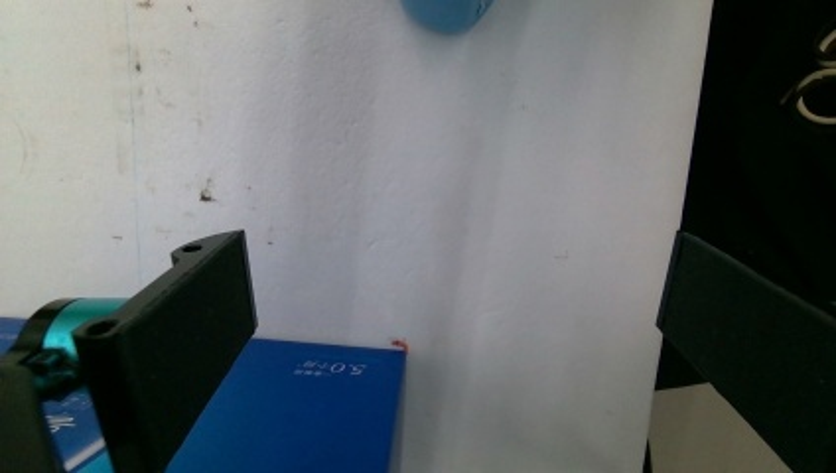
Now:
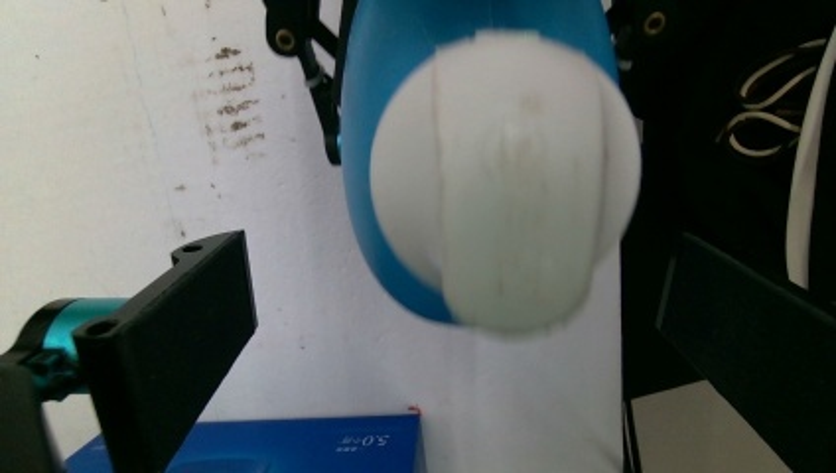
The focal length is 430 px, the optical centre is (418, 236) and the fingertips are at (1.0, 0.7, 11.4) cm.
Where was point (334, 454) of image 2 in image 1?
[292, 377]
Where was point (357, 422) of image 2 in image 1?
[328, 349]
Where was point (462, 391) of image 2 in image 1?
[460, 329]
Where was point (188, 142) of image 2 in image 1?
out of view
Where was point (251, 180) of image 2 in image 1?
[242, 8]
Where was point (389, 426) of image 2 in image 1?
[367, 357]
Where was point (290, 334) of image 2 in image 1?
[257, 222]
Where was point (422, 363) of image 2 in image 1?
[420, 285]
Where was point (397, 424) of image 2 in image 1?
[377, 357]
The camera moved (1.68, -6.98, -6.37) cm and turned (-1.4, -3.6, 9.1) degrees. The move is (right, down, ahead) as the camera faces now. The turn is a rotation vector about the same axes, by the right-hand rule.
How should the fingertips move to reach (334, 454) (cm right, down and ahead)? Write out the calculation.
Match in image 1: (292, 377)
Lens distortion: small
With the camera's turn undone = (292, 377) rotated by (1.4, 3.6, -9.1) degrees = (344, 379)
Disparity in y = 379 - 454 = -75 px
Pixels from centre = 379 - 236 = 143 px
Depth = (focal length * move down - pixels from centre * move ahead) / disparity = (430 * (-6.98) - 143 * (-6.37)) / (-75) = (-3001.4 - (-910.91)) / (-75) = -2090.49 / (-75) = 27.9 cm
Right of the camera: about -5.5 cm
Down from the camera: about 14.3 cm
From the fingertips = (right, down, depth) - fingertips = (-5.5, 14.3, 27.9) - (1.0, 0.7, 11.4) = (-6.5, 13.6, 16.5) cm
Between the fingers? no
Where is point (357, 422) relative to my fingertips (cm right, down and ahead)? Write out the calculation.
Match in image 1: (328, 349)
Lens distortion: small
With the camera's turn undone = (328, 349) rotated by (1.4, 3.6, -9.1) degrees = (374, 347)
Disparity in y = 347 - 422 = -75 px
Pixels from centre = 347 - 236 = 111 px
Depth = (focal length * move down - pixels from centre * move ahead) / disparity = (430 * (-6.98) - 111 * (-6.37)) / (-75) = (-3001.4 - (-707.07)) / (-75) = -2294.33 / (-75) = 30.6 cm
Right of the camera = (x - centre x) * depth / focal length = (357 - 418) * 30.6 / 430 = -4.3 cm
Down from the camera = (y - centre y) * depth / focal length = (422 - 236) * 30.6 / 430 = 13.2 cm
From the fingertips = (right, down, depth) - fingertips = (-4.3, 13.2, 30.6) - (1.0, 0.7, 11.4) = (-5.3, 12.5, 19.2) cm
Between the fingers? no
